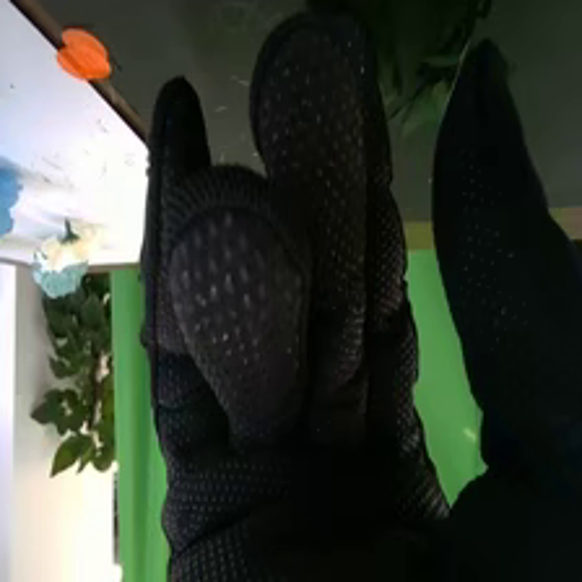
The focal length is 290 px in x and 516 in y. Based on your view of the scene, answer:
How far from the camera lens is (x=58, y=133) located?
0.469ft

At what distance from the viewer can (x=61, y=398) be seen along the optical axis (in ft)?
8.463

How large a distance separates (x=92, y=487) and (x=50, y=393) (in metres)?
0.691

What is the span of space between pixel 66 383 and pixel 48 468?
426 millimetres

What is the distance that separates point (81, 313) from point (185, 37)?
10.052ft

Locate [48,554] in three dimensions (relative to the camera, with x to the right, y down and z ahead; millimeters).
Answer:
(-2152, 1308, 2552)

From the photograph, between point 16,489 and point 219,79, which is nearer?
point 219,79

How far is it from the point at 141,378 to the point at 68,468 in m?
2.037

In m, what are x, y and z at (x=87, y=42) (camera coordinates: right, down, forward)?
(-0.071, -0.047, 0.099)

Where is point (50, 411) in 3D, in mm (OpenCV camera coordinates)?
(-2108, 598, 2521)

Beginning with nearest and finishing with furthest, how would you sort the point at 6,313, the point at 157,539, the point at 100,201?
1. the point at 100,201
2. the point at 157,539
3. the point at 6,313

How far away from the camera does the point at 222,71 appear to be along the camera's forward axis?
0.116m

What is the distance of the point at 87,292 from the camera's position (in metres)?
2.595

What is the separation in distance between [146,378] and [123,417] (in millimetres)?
139

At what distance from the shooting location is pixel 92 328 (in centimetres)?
263.8

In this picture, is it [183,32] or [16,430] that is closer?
[183,32]

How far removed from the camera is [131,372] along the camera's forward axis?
134.0cm

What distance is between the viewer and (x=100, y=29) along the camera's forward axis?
96mm

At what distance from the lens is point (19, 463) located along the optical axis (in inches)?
92.95

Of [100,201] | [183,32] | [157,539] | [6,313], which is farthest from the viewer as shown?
[6,313]

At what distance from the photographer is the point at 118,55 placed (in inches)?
4.18

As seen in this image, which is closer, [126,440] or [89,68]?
[89,68]

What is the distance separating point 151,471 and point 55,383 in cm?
192.0
